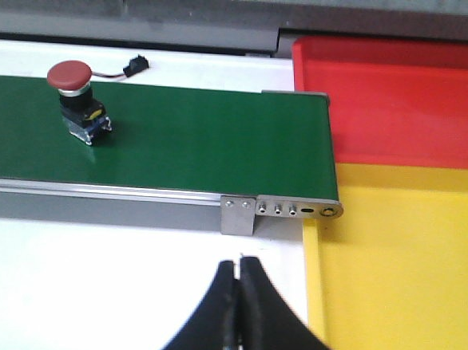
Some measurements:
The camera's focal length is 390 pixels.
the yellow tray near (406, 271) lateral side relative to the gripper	Right
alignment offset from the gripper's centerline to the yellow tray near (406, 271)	16.3 centimeters right and 14.8 centimeters down
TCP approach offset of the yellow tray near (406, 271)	23.7 centimeters
